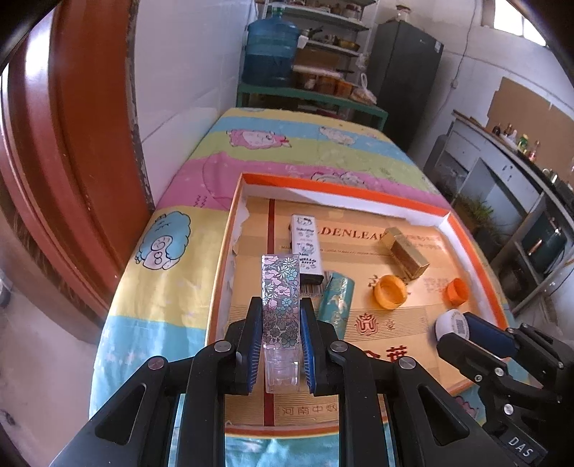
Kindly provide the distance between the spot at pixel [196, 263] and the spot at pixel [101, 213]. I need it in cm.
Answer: 9.6 centimeters.
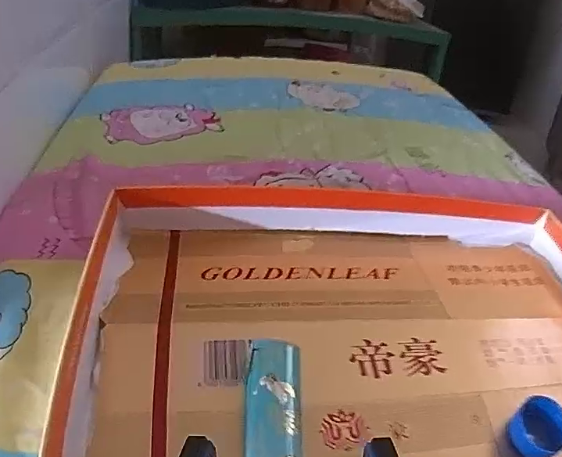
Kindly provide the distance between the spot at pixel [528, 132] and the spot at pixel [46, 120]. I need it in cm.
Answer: 243.9 centimeters.
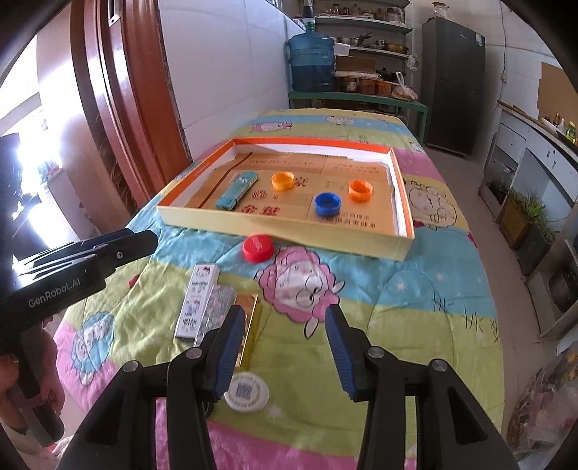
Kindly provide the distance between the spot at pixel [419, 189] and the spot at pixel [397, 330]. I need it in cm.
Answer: 23.7 centimeters.
